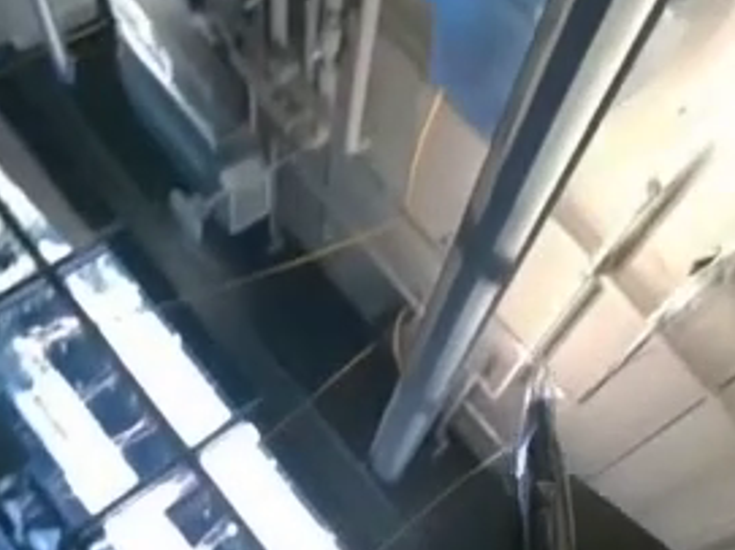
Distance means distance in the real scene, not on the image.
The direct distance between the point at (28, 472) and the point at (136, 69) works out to 235 centimetres.
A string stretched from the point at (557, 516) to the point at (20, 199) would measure 527 centimetres.
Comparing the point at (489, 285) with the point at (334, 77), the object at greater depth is the point at (334, 77).
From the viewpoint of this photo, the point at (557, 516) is 9 centimetres away.
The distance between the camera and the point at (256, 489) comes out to 442 centimetres.
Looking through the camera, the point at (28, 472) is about 425 centimetres away.
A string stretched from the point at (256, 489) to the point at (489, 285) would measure 240 centimetres.
